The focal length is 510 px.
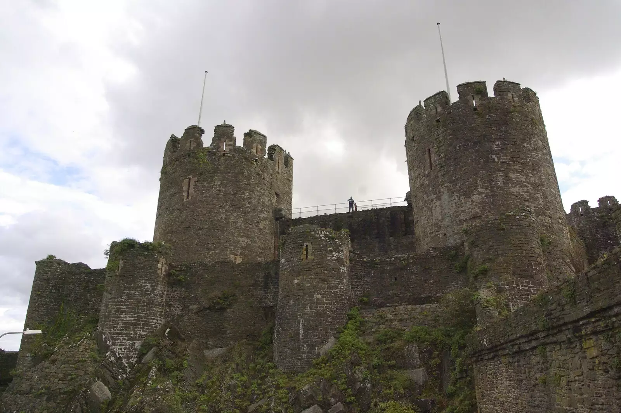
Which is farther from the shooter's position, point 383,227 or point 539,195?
point 383,227

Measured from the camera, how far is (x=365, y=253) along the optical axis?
24281 mm

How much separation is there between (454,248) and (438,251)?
546 mm

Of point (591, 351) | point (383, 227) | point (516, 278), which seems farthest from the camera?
point (383, 227)

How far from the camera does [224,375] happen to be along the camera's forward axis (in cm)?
1662

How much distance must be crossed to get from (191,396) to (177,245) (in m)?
9.29

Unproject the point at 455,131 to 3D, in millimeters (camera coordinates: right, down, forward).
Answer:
(5944, -3087, 20766)

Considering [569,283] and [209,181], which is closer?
[569,283]

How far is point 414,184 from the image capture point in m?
22.4

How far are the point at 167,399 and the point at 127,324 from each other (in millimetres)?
3877

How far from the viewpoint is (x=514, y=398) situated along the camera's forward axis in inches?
425

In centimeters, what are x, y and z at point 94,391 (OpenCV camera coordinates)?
(-704, 602, 1652)

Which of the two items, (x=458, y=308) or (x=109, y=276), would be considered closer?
(x=458, y=308)

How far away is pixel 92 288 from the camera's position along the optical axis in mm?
21953

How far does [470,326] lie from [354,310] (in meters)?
3.92

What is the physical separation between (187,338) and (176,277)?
2.54 meters

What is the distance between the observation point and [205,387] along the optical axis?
16422 millimetres

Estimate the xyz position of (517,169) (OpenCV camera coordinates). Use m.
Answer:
(7.96, -1.43, 19.56)

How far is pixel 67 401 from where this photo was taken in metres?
16.6

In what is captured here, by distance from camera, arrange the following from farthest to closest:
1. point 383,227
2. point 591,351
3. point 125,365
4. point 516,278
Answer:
point 383,227 → point 125,365 → point 516,278 → point 591,351

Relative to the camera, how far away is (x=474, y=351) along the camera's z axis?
41.9ft

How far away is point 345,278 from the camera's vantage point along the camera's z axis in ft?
57.0

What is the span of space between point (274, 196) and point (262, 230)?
2.34m
